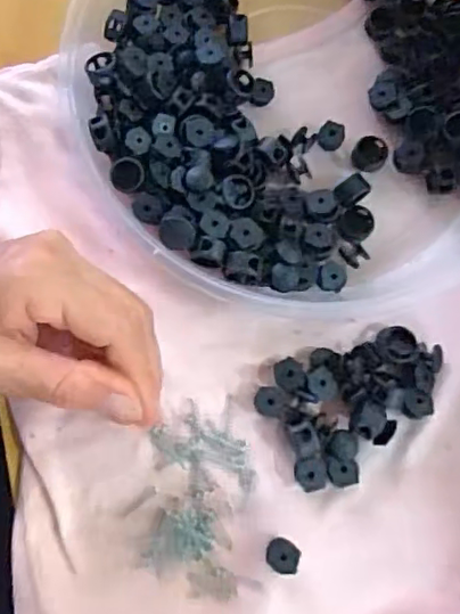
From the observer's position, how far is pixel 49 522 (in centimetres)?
29.9

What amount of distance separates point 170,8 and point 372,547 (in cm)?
27.6

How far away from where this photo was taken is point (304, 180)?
1.064 ft

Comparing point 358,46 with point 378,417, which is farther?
point 358,46

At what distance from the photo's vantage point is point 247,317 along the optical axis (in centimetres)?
31.7

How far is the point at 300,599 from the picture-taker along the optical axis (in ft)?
1.009

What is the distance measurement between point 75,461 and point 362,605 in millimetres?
135

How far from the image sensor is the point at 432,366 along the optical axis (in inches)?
12.48

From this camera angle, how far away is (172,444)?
309 mm

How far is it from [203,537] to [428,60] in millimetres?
256

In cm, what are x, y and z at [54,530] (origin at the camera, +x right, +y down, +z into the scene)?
(-7.8, 9.5, 30.0)

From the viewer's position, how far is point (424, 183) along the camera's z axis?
330 mm

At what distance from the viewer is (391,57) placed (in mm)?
337

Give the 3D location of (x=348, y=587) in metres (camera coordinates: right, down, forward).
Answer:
(0.049, 0.115, 0.310)

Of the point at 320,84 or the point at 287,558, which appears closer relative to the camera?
the point at 287,558

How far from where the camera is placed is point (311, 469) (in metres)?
0.306

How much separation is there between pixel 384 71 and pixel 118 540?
0.262 meters

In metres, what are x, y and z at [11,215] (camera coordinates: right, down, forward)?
(-0.109, -0.046, 0.311)

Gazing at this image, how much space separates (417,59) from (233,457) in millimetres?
220

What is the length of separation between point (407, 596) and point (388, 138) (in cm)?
20.5
